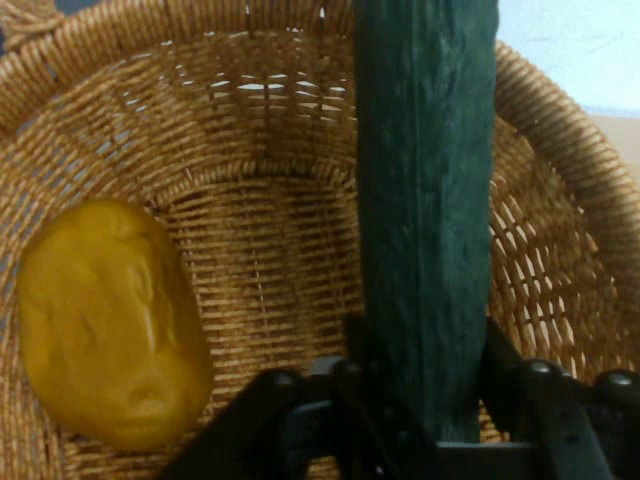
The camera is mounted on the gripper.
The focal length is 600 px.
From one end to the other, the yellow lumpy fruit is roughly 0.090 m.
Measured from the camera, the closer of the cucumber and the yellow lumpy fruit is the cucumber.
